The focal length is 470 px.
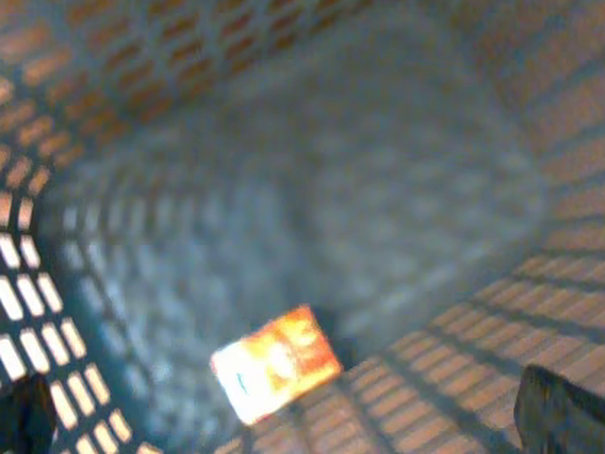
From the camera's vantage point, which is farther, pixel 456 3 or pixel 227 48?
pixel 456 3

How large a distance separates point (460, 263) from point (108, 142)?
0.28 meters

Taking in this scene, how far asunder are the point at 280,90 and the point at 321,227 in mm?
115

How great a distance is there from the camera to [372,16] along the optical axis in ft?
1.26

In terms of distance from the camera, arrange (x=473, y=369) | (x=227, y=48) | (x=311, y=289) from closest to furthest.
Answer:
1. (x=473, y=369)
2. (x=227, y=48)
3. (x=311, y=289)

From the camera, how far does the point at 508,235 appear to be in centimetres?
36.6

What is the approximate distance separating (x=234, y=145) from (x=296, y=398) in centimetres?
19.2

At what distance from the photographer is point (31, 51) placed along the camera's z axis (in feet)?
0.76

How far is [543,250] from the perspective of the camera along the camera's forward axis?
35.2 cm

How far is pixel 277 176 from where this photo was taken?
0.37 meters

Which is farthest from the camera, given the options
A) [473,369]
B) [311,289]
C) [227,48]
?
[311,289]

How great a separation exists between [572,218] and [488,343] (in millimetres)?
133

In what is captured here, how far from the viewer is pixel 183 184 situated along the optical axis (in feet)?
1.18

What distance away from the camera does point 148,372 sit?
1.120 ft

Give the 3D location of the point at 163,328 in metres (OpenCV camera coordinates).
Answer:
(-0.103, 0.075, 0.346)

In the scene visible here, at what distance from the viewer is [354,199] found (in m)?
0.37

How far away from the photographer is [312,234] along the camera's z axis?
0.36 meters

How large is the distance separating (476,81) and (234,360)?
0.28 metres

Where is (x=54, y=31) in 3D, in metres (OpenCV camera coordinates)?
(-0.123, -0.097, 0.228)

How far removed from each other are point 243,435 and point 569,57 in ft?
1.06

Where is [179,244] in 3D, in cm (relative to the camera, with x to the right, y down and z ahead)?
(-9.4, 1.3, 35.4)

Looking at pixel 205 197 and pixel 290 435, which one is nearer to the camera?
pixel 290 435

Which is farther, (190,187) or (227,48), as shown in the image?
(190,187)
